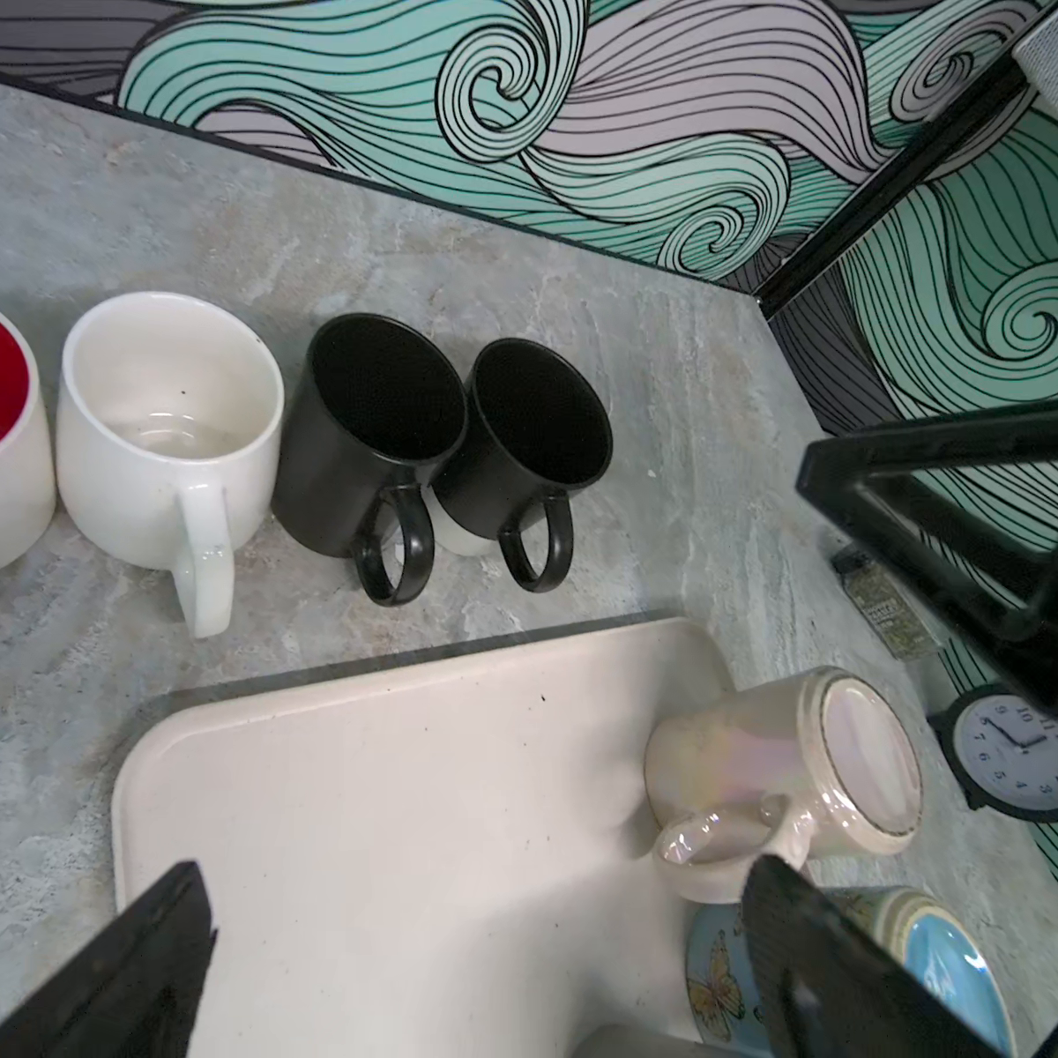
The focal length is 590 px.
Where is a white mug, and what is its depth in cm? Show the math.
Location: (789, 773)
Opposite edges: (657, 821), (910, 744)
Apparent size = sqrt((910 - 657)^2 + (821 - 744)^2) = 264 px
Actual size ≈ 13.6 cm
Depth = focal length * actual size / apparent size = 590 * 13.6 / 264 = 30.4 cm
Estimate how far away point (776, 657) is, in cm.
47.9
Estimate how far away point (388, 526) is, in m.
0.29
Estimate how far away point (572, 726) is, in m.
0.36
